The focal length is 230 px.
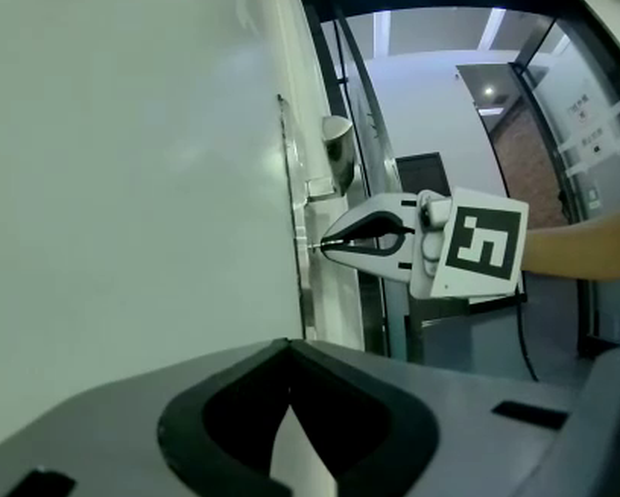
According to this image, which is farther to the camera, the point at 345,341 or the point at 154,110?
the point at 345,341

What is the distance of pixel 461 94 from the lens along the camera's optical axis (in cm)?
290.7

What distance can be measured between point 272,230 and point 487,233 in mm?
177

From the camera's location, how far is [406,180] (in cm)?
305.3

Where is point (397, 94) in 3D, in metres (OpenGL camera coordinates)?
(1.431, 2.364, -3.062)

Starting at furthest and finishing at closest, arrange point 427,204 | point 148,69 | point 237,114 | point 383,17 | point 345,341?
point 383,17, point 345,341, point 427,204, point 237,114, point 148,69

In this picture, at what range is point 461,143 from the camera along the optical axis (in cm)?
291.3

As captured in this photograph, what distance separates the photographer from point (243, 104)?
0.151 metres

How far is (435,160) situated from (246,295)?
11.894 feet

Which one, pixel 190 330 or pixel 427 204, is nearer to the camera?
pixel 190 330

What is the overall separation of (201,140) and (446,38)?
4.972m

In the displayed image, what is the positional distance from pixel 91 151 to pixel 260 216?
0.122m

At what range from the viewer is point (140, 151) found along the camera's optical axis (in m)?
0.063

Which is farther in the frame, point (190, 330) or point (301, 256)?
point (301, 256)

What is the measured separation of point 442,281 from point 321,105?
36.5 centimetres

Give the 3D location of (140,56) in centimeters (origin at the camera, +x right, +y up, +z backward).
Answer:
(-6.4, 7.3, -5.6)

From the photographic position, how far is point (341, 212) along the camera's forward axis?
368 mm

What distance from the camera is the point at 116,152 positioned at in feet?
0.173

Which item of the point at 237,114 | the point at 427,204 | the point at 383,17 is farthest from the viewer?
the point at 383,17

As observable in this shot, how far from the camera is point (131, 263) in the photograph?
0.059 metres

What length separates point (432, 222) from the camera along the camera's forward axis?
7.75 inches

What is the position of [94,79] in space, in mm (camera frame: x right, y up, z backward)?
(-64, 50, -40)
